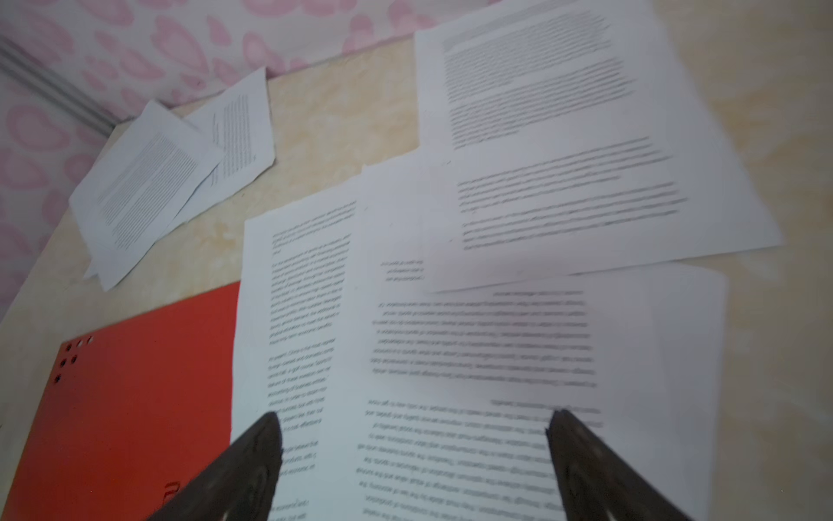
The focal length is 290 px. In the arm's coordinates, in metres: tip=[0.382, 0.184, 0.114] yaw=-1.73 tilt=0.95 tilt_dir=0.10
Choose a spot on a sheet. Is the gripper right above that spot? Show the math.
Sheet: at (585, 169)
Spot straight below the gripper: (466, 418)
Gap right in the image ≈ 0.102 m
Gap up in the image ≈ 0.154 m
Image right, in the arm's axes = (cos(yaw), sin(yaw)) = (cos(-1.73), sin(-1.73)) = (-0.159, -0.987)
Image up, in the arm's axes = (-sin(yaw), cos(yaw)) = (0.987, -0.159)
Move = gap right * image right + gap up * image up = 0.102 * (-0.159, -0.987) + 0.154 * (0.987, -0.159) = (0.136, -0.125) m
New position = tip + move = (0.382, 0.184) + (0.136, -0.125) = (0.518, 0.059) m
Length of the move = sqrt(0.136^2 + (-0.125)^2) = 0.185 m
Lined up (within 0.02 m)? 0.185 >= 0.02, so no
